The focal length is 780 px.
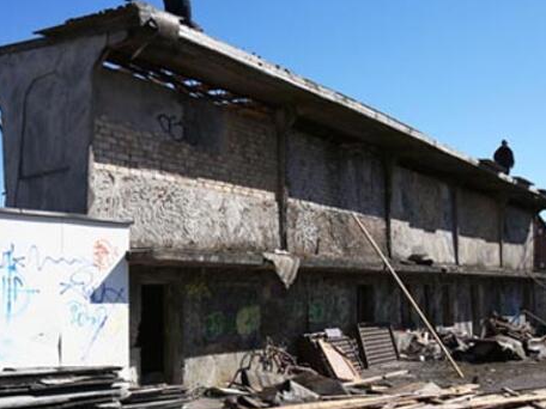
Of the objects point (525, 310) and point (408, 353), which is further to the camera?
point (525, 310)

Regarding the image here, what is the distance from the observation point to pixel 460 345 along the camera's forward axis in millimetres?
21326

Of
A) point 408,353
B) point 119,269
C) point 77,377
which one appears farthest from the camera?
point 408,353

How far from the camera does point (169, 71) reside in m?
13.5

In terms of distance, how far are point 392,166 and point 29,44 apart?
10866 millimetres

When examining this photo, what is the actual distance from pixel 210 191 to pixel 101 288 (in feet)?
11.2

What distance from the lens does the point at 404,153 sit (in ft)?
69.1

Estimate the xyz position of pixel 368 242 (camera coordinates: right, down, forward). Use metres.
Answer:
(2.37, 0.94, 19.34)

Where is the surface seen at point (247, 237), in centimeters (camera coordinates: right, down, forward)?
(-49, 63, 1504)

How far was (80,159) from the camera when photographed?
11859 millimetres

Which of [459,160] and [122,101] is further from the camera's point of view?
[459,160]

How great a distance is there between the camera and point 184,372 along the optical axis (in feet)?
43.4

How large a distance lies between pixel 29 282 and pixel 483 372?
430 inches

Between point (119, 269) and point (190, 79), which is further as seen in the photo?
point (190, 79)

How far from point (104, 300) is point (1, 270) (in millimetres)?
1810

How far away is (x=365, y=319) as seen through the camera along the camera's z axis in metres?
19.5

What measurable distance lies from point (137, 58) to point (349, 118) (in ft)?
20.4

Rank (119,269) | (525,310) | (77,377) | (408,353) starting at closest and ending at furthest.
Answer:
1. (77,377)
2. (119,269)
3. (408,353)
4. (525,310)

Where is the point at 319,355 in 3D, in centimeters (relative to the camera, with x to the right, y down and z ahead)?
(95, 310, 1598)

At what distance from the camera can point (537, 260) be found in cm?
3574

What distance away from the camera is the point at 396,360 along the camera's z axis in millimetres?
19282

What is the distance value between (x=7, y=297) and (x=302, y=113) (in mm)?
8229

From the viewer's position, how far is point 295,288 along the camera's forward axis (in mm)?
16414
